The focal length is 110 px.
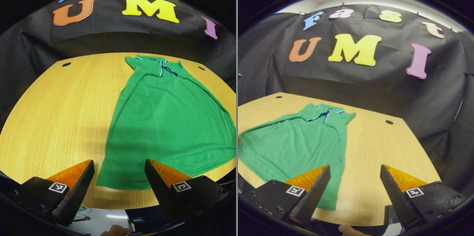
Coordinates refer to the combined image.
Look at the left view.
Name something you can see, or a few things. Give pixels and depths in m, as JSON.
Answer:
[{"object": "bottom hem", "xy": [121, 183], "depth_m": 0.133}]

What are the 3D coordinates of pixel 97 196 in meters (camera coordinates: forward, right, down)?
(0.119, -0.035, 0.142)

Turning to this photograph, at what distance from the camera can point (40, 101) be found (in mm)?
283

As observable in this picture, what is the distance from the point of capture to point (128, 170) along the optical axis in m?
0.145

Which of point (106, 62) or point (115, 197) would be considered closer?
point (115, 197)

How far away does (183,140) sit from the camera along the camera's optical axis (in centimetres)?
16.9

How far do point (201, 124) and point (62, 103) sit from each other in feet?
1.175

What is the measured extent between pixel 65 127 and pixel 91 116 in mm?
63

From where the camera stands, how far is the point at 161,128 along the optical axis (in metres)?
0.190

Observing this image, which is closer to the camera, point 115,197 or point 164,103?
point 115,197

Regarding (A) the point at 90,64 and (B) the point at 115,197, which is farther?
(A) the point at 90,64

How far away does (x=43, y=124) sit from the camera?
8.42 inches

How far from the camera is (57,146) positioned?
17.4 cm

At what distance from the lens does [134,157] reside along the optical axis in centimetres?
15.9

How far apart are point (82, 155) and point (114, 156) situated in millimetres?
56

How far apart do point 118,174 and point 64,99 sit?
252 mm

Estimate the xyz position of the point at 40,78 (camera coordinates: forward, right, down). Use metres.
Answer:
(0.417, -0.425, -0.246)

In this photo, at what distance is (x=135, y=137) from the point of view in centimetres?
18.2
